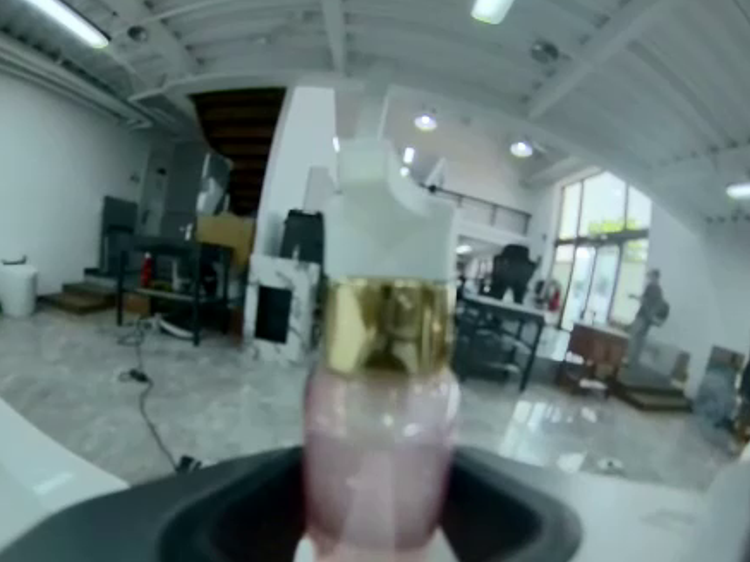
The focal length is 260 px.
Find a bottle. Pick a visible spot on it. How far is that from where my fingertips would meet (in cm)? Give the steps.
Where the fingertips would meet: pixel (387, 438), depth ≈ 11.0 cm
Bottle: pixel (380, 413), depth ≈ 6.5 cm
Forward = object depth - fingertip depth = 6.5 - 11.0 = -4.5 cm
Right of the fingertips ≈ -0.5 cm
Down from the fingertips ≈ -2.9 cm
Distance = sqrt(forward^2 + right^2 + down^2) = sqrt((-4.5)^2 + (-0.5)^2 + (-2.9)^2) = 5.4 cm
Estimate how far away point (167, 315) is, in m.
2.085
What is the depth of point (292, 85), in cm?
206.6
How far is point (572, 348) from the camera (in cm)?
235.0
